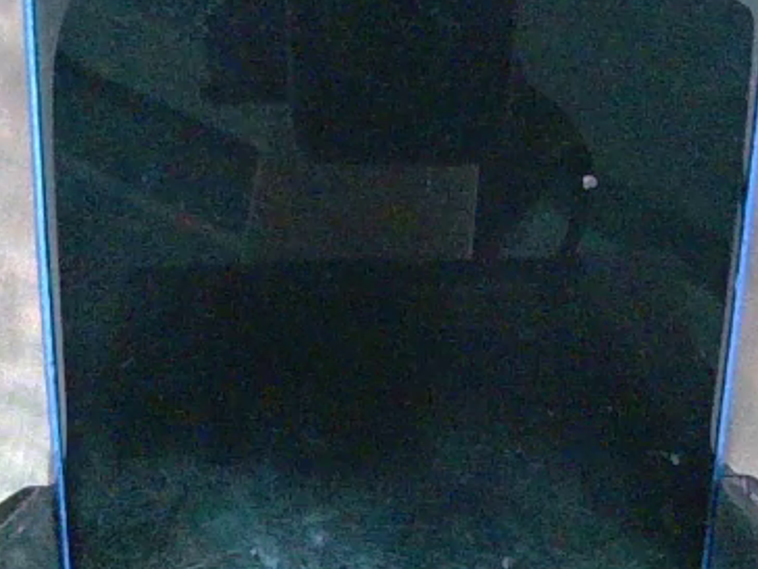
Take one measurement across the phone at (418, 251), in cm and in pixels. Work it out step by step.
Actual size ≈ 7.1 cm
Edges: (40, 249), (740, 253)
Size in pixels = √((740 - 40)² + (253 - 249)²) = 700 px
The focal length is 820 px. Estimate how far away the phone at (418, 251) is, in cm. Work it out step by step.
Distance from the camera = focal length × actual size / size in pixels = 820 × 7.1 / 700 = 8.3 cm
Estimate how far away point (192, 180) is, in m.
0.081
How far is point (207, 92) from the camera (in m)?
0.079
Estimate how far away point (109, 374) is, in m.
0.084
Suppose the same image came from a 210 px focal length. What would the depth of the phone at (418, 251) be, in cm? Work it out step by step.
Distance from the camera = focal length × actual size / size in pixels = 210 × 7.1 / 700 = 2.1 cm
